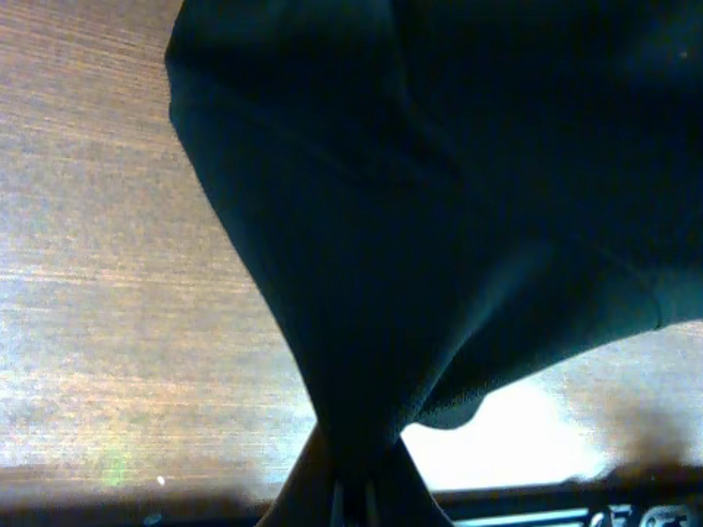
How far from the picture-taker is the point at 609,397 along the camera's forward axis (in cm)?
36.8

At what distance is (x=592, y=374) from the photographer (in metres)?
0.35

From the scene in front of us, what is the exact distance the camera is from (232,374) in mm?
271

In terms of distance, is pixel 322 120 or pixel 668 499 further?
pixel 668 499

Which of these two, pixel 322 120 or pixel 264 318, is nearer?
pixel 322 120

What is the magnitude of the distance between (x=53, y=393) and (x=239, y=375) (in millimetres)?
93

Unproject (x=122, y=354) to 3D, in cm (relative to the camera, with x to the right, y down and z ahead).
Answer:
(-12.0, 4.8, 25.0)

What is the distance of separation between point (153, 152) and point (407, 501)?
0.21m

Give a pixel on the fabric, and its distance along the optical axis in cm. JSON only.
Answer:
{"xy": [476, 192], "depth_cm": 23.6}

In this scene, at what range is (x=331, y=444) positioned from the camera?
0.248 feet

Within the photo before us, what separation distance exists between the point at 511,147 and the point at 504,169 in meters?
0.01

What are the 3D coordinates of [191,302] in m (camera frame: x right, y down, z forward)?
(-0.085, 0.020, 0.253)

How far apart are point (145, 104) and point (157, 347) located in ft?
0.40

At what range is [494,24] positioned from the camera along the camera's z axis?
9.05 inches

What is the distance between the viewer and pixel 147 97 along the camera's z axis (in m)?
0.22

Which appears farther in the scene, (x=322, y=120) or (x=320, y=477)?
(x=322, y=120)

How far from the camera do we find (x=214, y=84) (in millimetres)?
212

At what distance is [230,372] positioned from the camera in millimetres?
270
